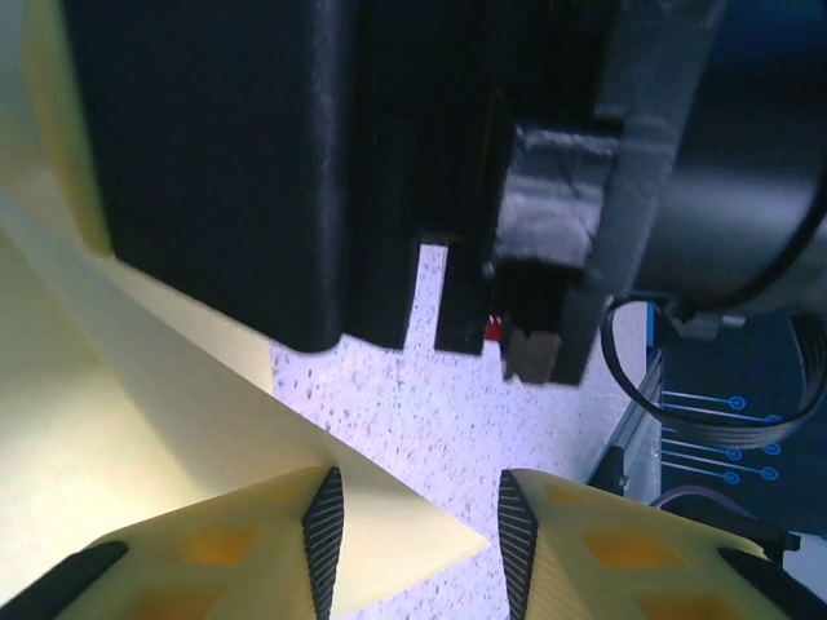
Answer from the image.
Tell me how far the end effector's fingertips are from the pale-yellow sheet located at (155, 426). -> 7.4 centimetres
